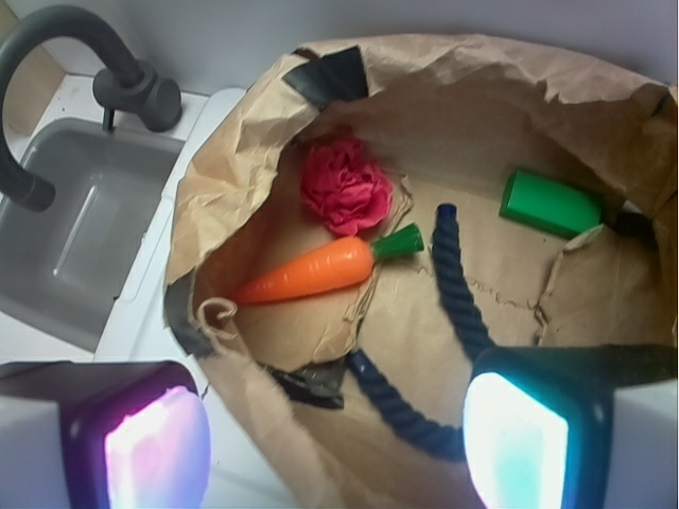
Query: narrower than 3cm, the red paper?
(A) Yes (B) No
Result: (B)
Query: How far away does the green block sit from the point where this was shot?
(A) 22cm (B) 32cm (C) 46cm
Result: (A)
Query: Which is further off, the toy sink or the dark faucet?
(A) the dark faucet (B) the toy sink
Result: (B)
